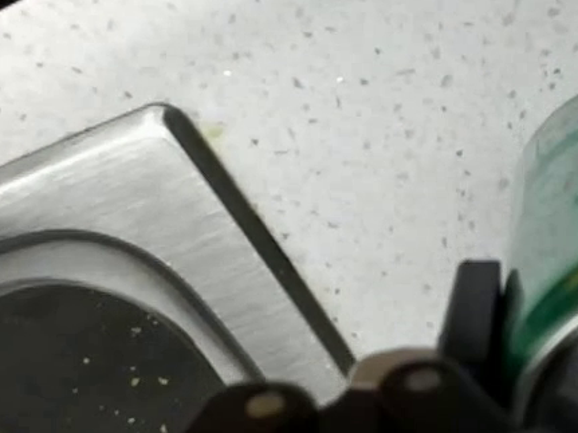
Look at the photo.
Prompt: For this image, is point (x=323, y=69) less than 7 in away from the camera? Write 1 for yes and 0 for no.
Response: 0

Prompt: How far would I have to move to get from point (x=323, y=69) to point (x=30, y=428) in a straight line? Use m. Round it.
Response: Approx. 0.19 m

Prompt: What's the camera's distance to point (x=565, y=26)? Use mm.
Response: Approx. 266 mm

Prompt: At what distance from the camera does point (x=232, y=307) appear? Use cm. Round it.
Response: Approx. 33 cm

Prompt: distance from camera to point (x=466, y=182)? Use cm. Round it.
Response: Approx. 29 cm

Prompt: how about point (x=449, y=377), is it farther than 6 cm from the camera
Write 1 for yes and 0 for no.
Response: 1

